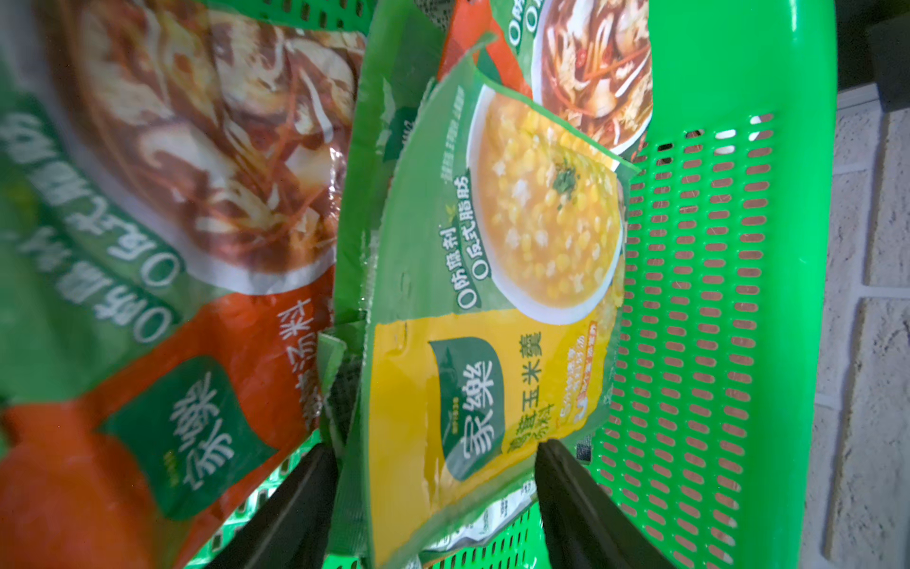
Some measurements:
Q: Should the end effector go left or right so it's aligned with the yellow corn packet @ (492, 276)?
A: right
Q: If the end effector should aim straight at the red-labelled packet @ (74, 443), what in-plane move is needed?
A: left: 6.4 centimetres, then up: 3.9 centimetres
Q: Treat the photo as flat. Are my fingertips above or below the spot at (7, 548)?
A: above
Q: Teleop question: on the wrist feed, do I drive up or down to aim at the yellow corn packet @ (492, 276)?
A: up
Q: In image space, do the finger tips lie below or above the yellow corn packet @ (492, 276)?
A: below
